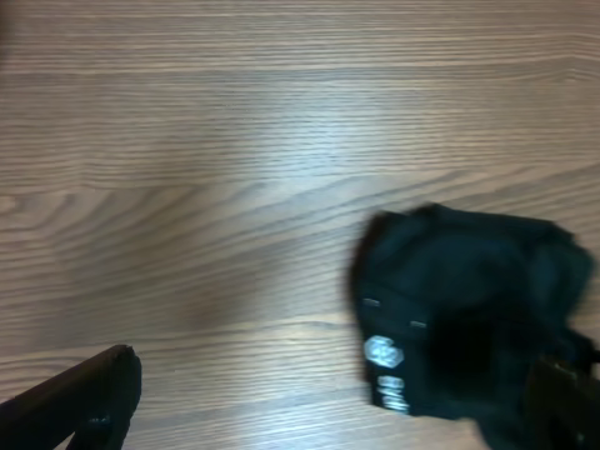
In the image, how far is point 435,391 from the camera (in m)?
0.359

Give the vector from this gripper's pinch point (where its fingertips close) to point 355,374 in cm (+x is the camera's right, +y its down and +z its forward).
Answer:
(4.4, 10.3, 27.5)

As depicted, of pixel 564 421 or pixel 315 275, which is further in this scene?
pixel 315 275

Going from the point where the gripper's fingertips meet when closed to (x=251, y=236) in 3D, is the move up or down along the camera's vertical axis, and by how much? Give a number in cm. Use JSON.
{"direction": "up", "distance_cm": 2.4}

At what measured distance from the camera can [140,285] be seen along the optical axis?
342 millimetres

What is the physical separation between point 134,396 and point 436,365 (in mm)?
320

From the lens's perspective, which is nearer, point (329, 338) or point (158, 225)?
point (158, 225)

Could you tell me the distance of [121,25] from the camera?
32.4 cm

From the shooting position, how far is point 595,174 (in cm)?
38.2

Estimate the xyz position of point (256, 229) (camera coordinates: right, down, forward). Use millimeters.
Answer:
(-35, 4, 349)

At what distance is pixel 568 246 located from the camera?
366mm

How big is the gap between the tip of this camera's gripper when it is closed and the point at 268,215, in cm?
26.0

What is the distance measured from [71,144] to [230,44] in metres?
0.146

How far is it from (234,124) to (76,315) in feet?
0.651

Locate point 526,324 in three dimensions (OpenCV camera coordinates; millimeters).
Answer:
(210, 92, 356)

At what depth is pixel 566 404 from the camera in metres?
0.075

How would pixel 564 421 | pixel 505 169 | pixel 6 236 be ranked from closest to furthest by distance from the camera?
pixel 564 421
pixel 6 236
pixel 505 169

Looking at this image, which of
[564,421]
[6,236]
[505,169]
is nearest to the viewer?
[564,421]

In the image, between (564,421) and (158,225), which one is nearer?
(564,421)

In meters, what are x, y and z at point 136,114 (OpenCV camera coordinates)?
(-0.127, -0.087, 0.331)

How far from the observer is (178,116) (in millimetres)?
334

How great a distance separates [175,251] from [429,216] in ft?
0.724

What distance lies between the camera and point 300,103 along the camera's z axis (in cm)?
34.4

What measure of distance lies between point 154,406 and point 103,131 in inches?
9.02

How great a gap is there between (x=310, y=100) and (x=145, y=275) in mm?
199

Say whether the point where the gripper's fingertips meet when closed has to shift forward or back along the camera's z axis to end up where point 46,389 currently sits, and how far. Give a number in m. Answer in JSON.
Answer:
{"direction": "back", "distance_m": 0.021}

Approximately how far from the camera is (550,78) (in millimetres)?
368
